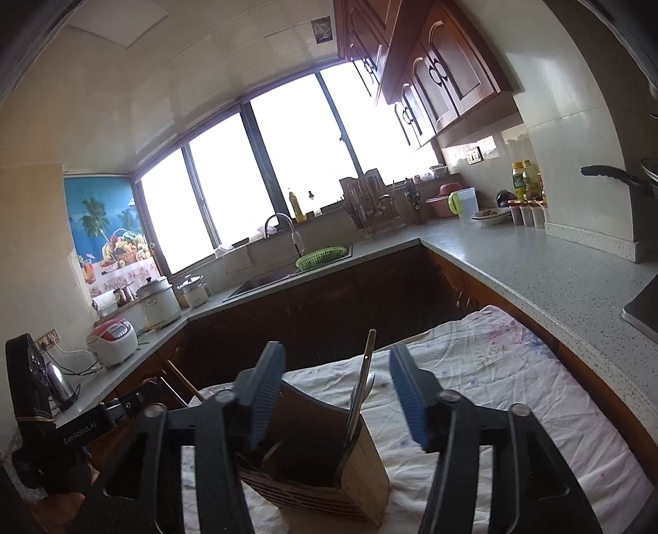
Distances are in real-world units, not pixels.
d(the point at <156, 167>, the point at <160, 244>) = 0.8 metres
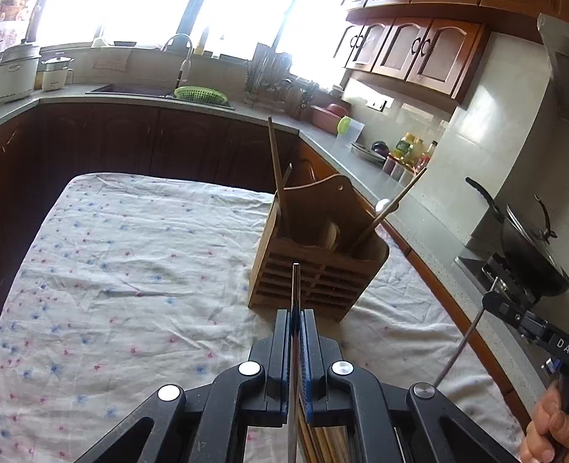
d(the point at <413, 123>, the point at <209, 64>) = 1.3 metres
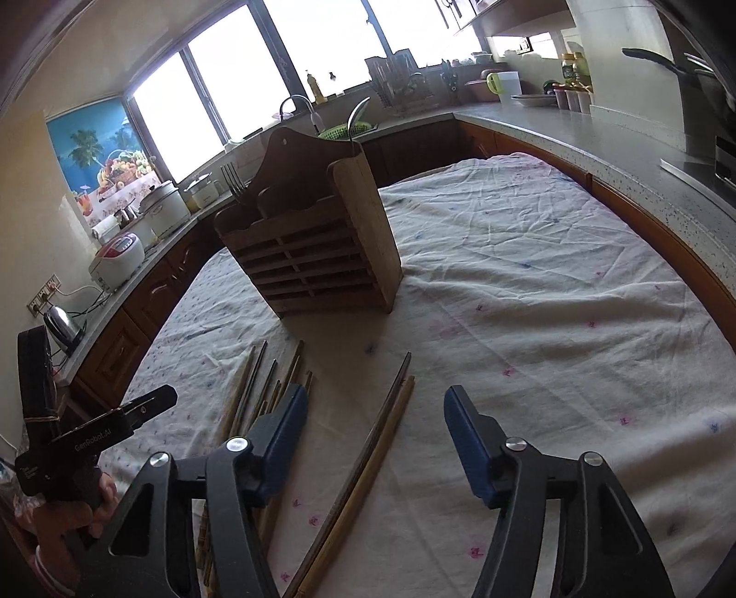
d(the point at <260, 186>, the point at <520, 294>) = 0.3 metres
